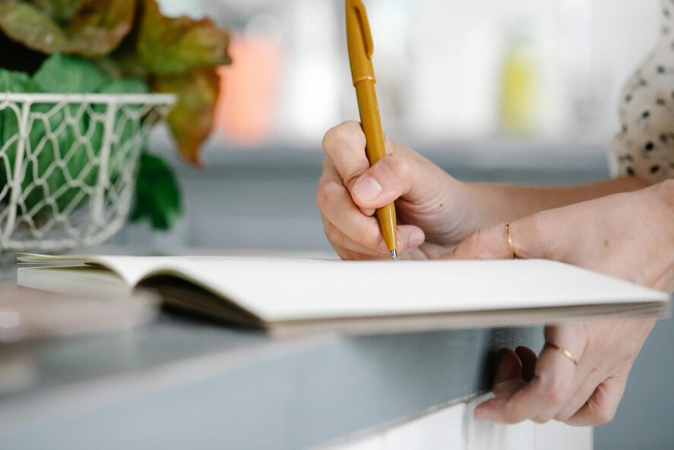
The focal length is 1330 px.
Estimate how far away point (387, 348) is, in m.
0.51
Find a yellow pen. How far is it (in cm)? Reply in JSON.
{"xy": [368, 100], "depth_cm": 70.4}
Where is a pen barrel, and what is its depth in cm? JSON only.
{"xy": [376, 151], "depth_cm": 70.8}
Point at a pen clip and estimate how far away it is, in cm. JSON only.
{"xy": [362, 23], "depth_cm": 71.2}
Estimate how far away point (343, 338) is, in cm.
49.2
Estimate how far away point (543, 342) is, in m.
0.59
